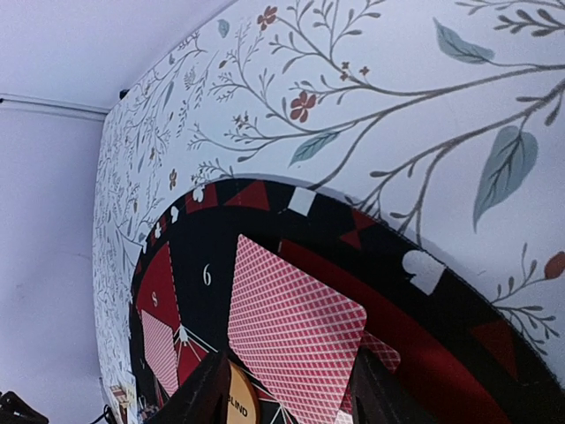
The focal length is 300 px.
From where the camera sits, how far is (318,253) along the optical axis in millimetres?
118

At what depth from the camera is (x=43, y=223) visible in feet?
1.857

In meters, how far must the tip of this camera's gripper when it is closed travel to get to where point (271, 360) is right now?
0.044

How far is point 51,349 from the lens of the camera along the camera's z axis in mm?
581

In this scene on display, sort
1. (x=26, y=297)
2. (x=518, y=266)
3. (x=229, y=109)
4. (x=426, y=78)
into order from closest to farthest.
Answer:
(x=518, y=266) < (x=426, y=78) < (x=229, y=109) < (x=26, y=297)

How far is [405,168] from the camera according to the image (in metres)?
0.094

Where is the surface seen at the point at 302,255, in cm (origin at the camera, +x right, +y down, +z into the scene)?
(0.8, 1.9, 12.4)

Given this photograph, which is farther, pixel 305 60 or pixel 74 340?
pixel 74 340

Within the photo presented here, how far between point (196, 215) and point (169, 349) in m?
0.130

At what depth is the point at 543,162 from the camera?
0.061m

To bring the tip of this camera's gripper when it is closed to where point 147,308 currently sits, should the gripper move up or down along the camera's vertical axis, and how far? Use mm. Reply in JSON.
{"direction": "down", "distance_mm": 46}

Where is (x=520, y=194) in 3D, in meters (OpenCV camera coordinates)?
(0.066, -0.004, 0.066)

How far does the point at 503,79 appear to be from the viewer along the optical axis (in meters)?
0.069

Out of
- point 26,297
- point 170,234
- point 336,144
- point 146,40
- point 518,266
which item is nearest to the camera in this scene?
point 518,266

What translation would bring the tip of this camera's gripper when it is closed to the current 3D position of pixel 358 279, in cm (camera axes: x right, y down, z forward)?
(2.5, -2.8, 1.0)

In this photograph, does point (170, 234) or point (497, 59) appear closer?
point (497, 59)

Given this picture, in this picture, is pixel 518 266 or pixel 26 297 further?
pixel 26 297

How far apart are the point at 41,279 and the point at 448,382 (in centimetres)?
82.9

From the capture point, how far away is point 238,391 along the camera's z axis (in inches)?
5.78

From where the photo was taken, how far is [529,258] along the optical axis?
0.063 m

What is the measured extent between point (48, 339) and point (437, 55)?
92.6 centimetres

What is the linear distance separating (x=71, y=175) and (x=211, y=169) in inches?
24.83

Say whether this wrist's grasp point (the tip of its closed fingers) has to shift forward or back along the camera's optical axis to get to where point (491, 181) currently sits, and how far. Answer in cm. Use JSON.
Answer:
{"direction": "back", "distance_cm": 2.0}

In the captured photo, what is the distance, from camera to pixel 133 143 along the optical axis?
1.144 ft

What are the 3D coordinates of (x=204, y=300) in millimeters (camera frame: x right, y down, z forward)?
(-51, 58, 183)

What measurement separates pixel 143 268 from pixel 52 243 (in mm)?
527

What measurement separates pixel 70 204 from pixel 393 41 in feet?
2.510
